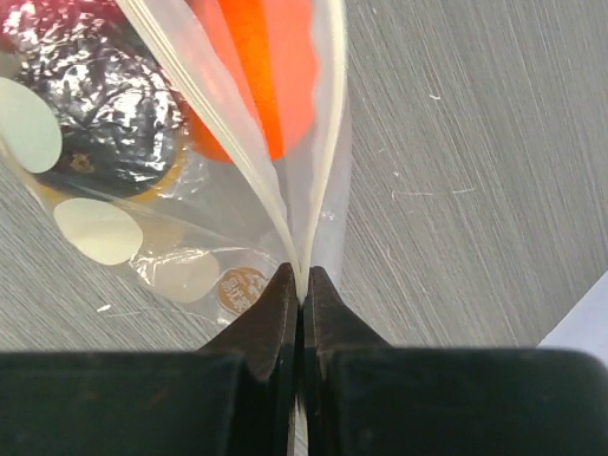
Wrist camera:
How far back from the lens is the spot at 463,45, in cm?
39 cm
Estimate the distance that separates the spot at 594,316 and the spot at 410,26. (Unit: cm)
44 cm
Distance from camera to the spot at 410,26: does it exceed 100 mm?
yes
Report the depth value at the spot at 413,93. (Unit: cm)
37 cm
